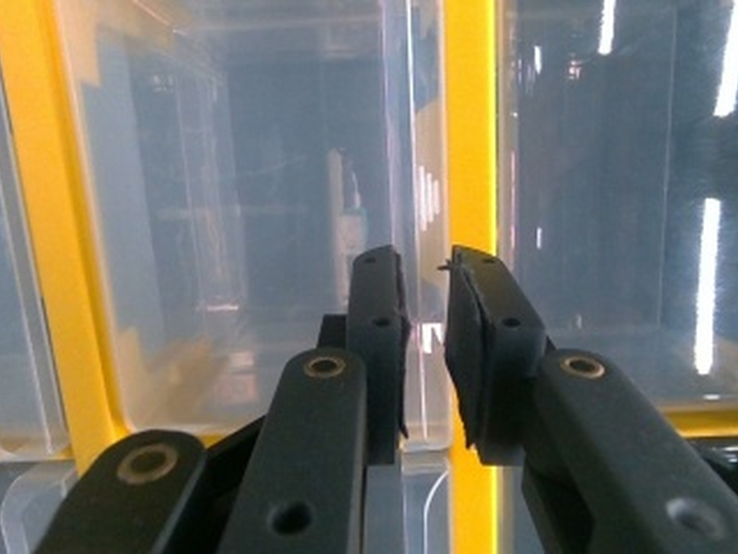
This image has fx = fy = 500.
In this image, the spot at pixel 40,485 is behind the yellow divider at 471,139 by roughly 2.5 centimeters.
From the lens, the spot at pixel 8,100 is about 11.2 centimeters away.
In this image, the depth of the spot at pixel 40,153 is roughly 11.5 centimeters.
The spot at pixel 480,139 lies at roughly 10.6 centimeters from the camera.
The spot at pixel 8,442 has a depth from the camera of 12.4 centimeters.
